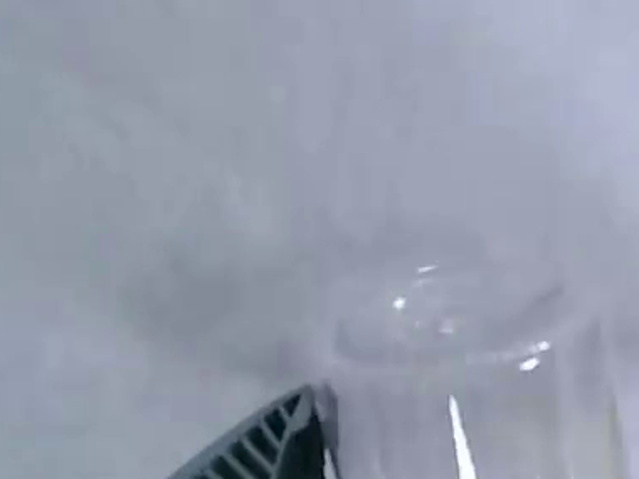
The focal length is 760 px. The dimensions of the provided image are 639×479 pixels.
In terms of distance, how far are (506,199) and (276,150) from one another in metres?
0.038

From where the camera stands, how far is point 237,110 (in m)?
0.122

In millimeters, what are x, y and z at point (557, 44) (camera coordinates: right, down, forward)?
(37, -31, 119)

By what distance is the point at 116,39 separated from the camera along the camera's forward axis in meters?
0.120

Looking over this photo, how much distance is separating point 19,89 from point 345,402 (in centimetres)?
7.0

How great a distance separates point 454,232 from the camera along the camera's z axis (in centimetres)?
12.5

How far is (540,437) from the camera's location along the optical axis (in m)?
0.125

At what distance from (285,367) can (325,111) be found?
0.044 meters

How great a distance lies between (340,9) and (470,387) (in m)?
0.064

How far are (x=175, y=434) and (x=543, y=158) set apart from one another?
7.8cm

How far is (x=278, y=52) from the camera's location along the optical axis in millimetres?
120

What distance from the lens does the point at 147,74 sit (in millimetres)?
121

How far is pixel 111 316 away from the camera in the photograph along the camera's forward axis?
0.129 metres

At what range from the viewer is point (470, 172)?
4.83 inches

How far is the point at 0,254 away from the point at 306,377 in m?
0.053

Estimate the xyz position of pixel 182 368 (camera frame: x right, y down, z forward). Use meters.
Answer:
(-0.023, 0.022, 0.131)

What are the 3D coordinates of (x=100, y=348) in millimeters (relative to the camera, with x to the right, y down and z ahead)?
(-37, 18, 130)

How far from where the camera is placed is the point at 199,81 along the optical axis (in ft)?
0.397
